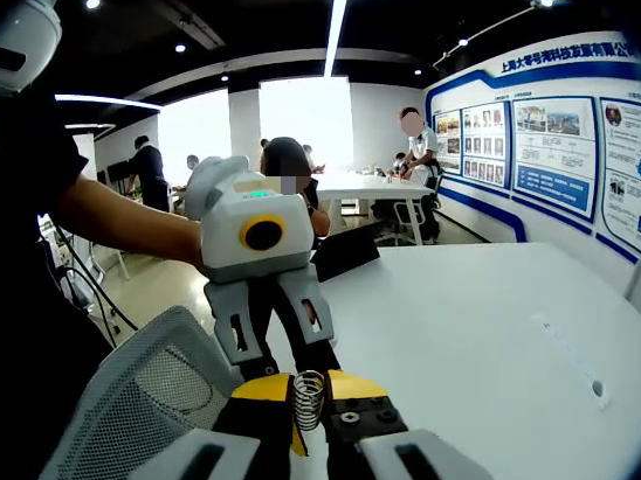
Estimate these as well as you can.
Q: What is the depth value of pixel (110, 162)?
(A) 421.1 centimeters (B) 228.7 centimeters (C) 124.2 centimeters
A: (A)
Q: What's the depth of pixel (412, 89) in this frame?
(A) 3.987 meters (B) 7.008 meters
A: (A)
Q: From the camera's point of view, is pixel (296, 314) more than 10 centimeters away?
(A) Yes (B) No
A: (A)
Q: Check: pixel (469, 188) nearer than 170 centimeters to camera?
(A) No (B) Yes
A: (A)
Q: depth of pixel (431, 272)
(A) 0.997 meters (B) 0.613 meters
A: (B)
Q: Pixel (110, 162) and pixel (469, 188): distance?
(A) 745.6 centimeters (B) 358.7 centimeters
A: (A)
